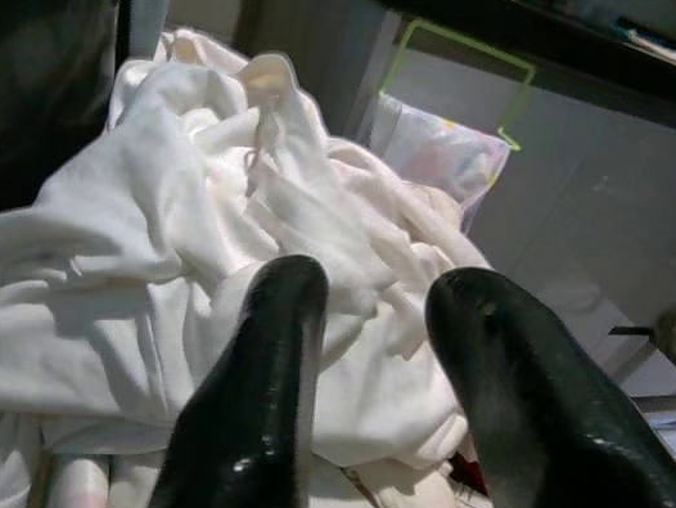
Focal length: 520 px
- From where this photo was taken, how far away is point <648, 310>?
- About 41.0in
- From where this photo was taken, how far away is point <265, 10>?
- About 36.2in
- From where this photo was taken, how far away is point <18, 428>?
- About 8.4in
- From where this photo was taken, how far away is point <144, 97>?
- About 11.5in
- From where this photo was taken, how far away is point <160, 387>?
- About 8.1in
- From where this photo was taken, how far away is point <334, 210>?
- About 9.8in
